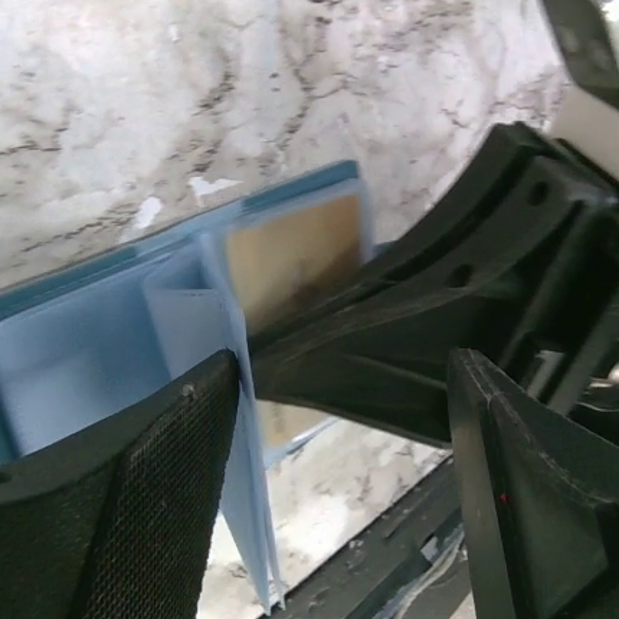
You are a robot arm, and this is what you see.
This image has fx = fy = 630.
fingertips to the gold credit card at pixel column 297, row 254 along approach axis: 7 cm
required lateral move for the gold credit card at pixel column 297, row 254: left
